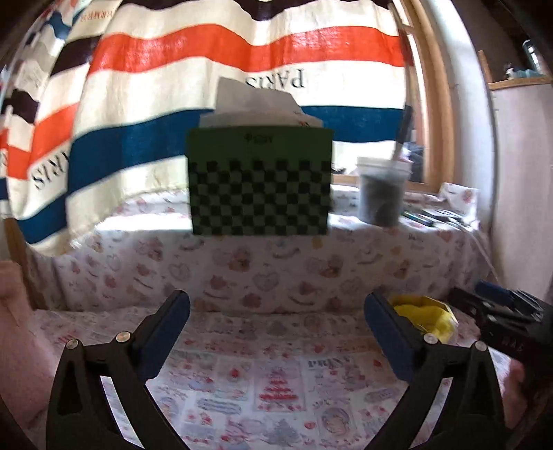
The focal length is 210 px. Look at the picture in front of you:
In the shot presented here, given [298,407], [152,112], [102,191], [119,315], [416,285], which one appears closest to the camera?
[298,407]

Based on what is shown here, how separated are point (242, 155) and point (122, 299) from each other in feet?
1.097

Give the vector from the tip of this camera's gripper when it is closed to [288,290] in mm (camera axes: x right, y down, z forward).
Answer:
(21, 53, 180)

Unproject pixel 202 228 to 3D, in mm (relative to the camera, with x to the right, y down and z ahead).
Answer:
(-90, -3, 253)

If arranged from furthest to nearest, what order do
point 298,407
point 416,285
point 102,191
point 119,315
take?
point 416,285 → point 119,315 → point 102,191 → point 298,407

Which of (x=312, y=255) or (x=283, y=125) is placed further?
(x=312, y=255)

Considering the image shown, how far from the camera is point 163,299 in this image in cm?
30.8

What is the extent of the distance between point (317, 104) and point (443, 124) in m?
0.386

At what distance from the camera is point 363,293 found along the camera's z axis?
1.037ft

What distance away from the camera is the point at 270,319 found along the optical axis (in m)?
0.306

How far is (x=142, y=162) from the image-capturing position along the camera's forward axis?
23.8 centimetres

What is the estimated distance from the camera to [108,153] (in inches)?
7.28

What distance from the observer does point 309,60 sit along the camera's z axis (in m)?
0.252

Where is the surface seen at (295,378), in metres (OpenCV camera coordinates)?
(0.024, 0.169, 0.201)

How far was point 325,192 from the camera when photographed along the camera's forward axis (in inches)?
9.58

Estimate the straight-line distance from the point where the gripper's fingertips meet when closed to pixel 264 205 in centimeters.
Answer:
13.3

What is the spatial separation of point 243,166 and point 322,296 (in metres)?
0.223

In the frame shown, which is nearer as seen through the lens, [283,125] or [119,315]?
[283,125]

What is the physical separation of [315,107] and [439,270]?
0.365 meters

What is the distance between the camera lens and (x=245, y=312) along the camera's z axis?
0.319 metres

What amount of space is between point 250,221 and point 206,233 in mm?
58

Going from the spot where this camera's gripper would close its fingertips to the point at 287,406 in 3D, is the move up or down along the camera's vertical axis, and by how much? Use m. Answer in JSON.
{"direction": "down", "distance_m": 0.145}

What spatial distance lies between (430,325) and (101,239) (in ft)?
1.798

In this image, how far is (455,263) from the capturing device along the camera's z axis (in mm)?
307

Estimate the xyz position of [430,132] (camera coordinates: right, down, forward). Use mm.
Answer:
(395, -252, 388)

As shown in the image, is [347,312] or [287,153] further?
[347,312]

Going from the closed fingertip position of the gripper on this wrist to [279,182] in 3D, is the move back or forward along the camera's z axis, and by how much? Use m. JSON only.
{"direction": "forward", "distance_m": 0.107}
